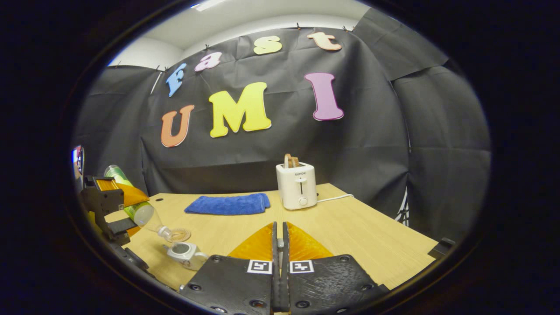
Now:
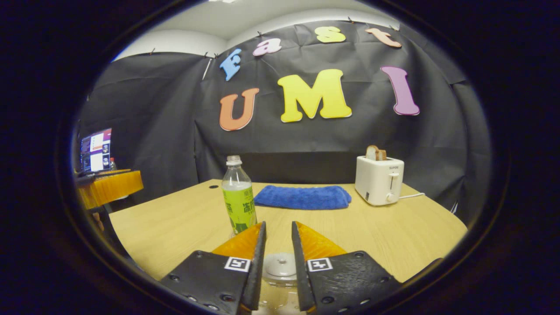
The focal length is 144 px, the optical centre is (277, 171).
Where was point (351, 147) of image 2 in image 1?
[272, 156]
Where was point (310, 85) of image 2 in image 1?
[236, 101]
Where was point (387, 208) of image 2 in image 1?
[303, 212]
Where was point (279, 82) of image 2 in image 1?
[210, 99]
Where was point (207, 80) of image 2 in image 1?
[153, 95]
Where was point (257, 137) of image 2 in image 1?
[191, 152]
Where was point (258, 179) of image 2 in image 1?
[197, 190]
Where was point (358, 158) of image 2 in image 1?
[276, 166]
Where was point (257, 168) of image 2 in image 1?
[196, 180]
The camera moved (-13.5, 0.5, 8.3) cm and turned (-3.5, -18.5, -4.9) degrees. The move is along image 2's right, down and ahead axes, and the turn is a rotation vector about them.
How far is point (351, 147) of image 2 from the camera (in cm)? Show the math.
Match in image 1: (272, 156)
Lens distortion: too large to triangulate
Estimated depth ~ 61.8 cm
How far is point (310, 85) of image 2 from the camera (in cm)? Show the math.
Match in image 1: (236, 101)
Lens distortion: too large to triangulate
Estimated depth ~ 63.0 cm
